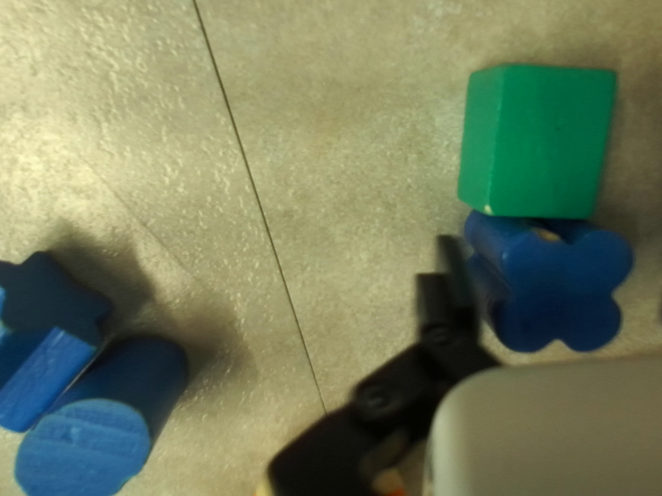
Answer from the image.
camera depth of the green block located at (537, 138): 0.127 metres
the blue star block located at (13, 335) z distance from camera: 0.138 metres
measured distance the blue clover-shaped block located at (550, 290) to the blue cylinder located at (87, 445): 0.137 metres
